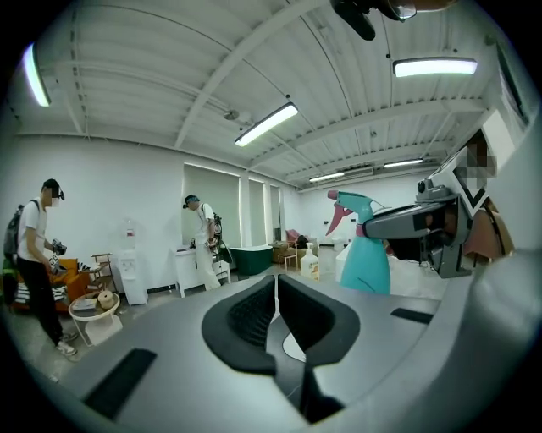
Which is nearest the camera out of the point at (240, 265) and the point at (211, 263)? Answer in a sentence. -> Looking at the point at (240, 265) and the point at (211, 263), the camera sits closer to the point at (211, 263).
Is the point at (356, 175) or is the point at (182, 200) the farther one from the camera? Answer in a sentence. -> Between the point at (182, 200) and the point at (356, 175), the one that lies farther from the camera is the point at (356, 175).
Quick one: the point at (240, 233) or the point at (327, 119), which is farther out from the camera? Answer in a sentence. -> Of the point at (327, 119) and the point at (240, 233), the one sitting further away is the point at (240, 233).
From the viewpoint of this shot, is the point at (354, 153) under 1 m away? Return a boolean. -> False
How far from the point at (240, 233) is the point at (211, 263)? In m, please. No need to be exact. Answer in a sentence. -> The direct distance between the point at (211, 263) and the point at (240, 233) works out to 1.5 m.
